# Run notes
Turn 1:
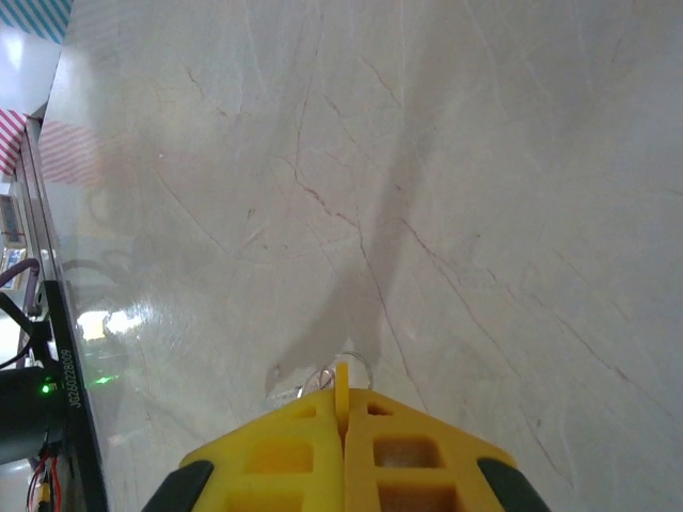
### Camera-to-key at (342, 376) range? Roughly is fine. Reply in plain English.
From the viewpoint of this photo, the key at (342, 376) is 4 inches away.

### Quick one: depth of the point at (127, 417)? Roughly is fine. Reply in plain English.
Seen from the camera, the point at (127, 417) lies at a depth of 9 inches.

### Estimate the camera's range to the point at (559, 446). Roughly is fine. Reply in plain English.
From the viewpoint of this photo, the point at (559, 446) is 3 inches away.

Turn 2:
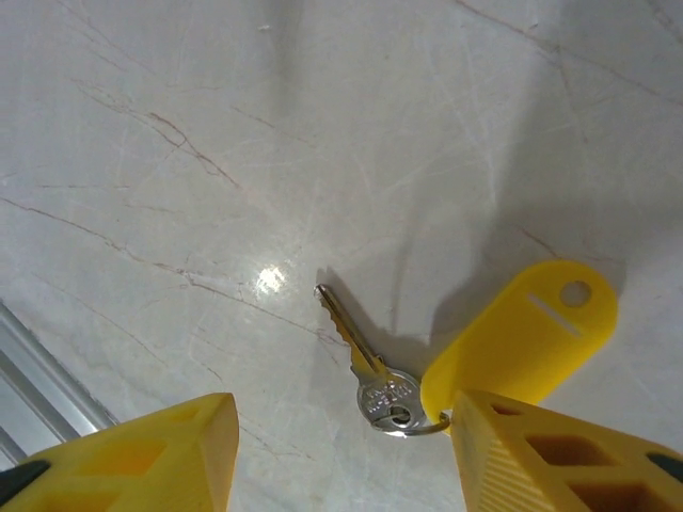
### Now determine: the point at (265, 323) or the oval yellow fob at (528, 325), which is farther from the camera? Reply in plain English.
Of the point at (265, 323) and the oval yellow fob at (528, 325), the more remote from the camera is the point at (265, 323).

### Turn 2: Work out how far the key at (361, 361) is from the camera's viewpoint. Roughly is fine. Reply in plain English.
The key at (361, 361) sits 4 inches from the camera.

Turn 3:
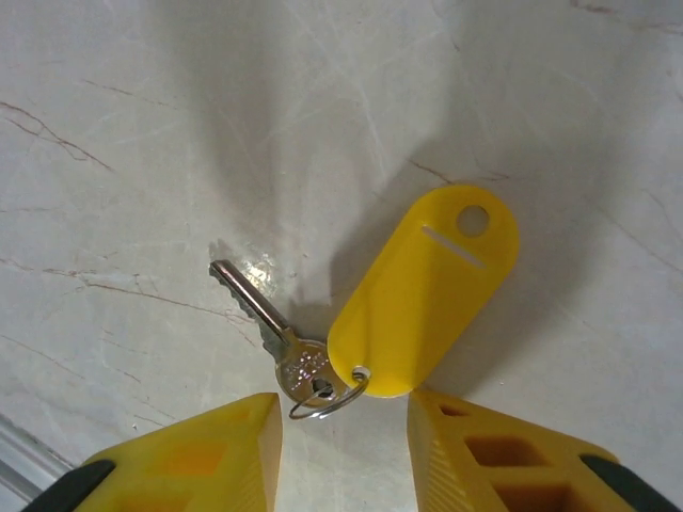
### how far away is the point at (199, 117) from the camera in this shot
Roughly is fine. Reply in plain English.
The camera is separated from the point at (199, 117) by 3 inches.

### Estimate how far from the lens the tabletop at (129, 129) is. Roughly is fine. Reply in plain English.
Measured from the camera, the tabletop at (129, 129) is 4 inches away.

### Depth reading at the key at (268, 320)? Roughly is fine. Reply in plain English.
In this image, the depth of the key at (268, 320) is roughly 4 inches.

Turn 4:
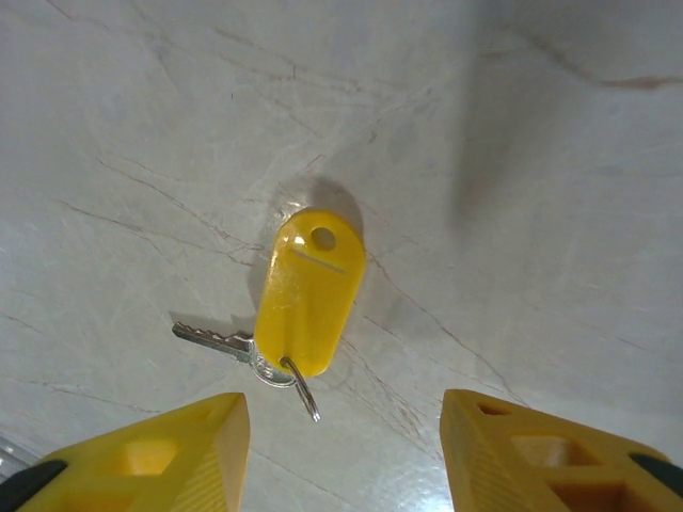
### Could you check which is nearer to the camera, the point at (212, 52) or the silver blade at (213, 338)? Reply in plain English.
Comparing how far the point at (212, 52) and the silver blade at (213, 338) are from the camera, the nearer is the point at (212, 52).

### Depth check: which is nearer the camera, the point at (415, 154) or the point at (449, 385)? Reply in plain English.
Looking at the point at (415, 154) and the point at (449, 385), what sits nearer the lens is the point at (415, 154).

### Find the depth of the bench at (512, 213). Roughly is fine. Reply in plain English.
The bench at (512, 213) appears at a camera distance of 3 inches.

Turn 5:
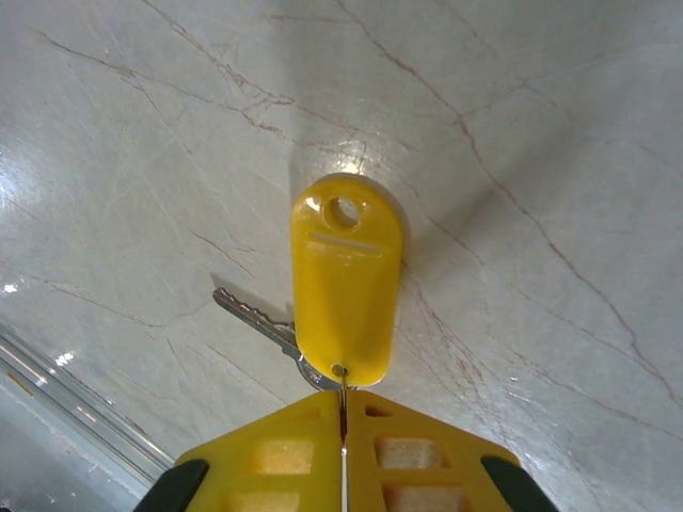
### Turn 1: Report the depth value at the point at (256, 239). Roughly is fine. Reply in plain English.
The scene depth at the point at (256, 239) is 6 inches.

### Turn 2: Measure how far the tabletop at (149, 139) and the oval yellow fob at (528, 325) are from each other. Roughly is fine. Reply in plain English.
Measured point to point, the tabletop at (149, 139) and the oval yellow fob at (528, 325) are 4 inches apart.

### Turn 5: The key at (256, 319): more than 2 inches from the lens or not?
yes

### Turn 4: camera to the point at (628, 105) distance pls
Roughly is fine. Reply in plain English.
The z-distance from the camera to the point at (628, 105) is 3 inches.

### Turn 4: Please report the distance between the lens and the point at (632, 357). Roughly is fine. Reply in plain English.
Relative to the camera, the point at (632, 357) sits at a depth of 3 inches.

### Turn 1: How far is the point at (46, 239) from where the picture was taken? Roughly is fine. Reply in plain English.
From the lens, the point at (46, 239) is about 15 inches away.

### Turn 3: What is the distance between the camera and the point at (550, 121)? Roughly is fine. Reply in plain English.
Looking through the camera, the point at (550, 121) is about 3 inches away.

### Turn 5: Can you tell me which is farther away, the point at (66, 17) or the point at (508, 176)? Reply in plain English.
Of the point at (66, 17) and the point at (508, 176), the more remote from the camera is the point at (66, 17).

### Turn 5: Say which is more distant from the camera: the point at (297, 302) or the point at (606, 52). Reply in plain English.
Out of the point at (297, 302) and the point at (606, 52), the one further from the camera is the point at (297, 302).

